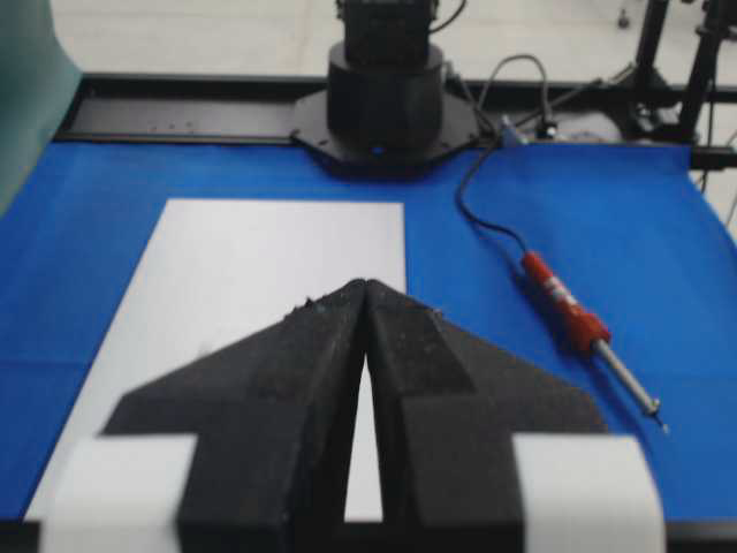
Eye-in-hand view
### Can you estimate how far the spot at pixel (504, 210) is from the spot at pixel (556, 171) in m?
Roughly 0.11 meters

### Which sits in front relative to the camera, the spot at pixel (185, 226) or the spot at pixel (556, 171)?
The spot at pixel (185, 226)

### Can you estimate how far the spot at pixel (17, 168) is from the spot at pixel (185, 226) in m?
Roughly 0.17 meters

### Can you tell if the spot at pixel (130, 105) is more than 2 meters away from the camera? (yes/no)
No

